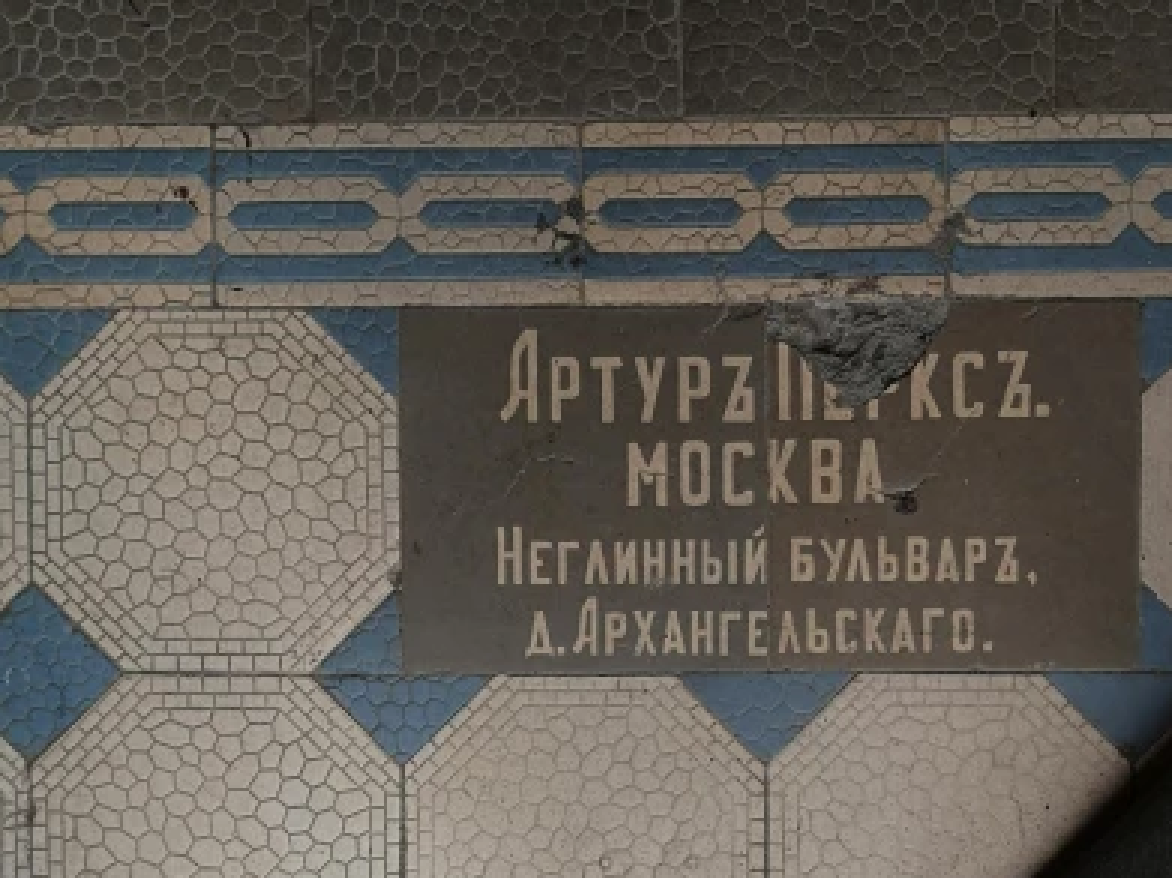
[request] Determine the physical width of the octagonal white tile at (x=217, y=489).
[reply] The real width of the octagonal white tile at (x=217, y=489) is roughly 17 cm.
